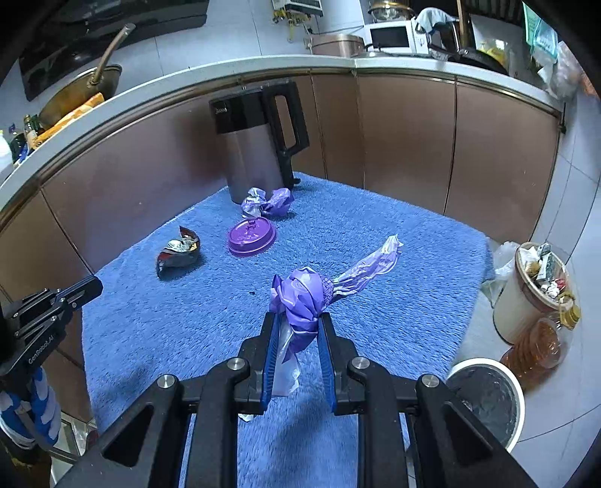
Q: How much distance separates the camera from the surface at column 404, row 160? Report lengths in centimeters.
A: 89.4 centimeters
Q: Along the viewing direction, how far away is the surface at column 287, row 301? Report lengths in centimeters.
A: 11.1 centimeters
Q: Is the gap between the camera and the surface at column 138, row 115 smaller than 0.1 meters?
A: no
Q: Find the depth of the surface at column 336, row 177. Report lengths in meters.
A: 0.951 meters
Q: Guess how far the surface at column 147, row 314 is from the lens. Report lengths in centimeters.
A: 29.3 centimeters
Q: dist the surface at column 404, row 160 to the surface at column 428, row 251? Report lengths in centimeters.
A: 80.3 centimeters
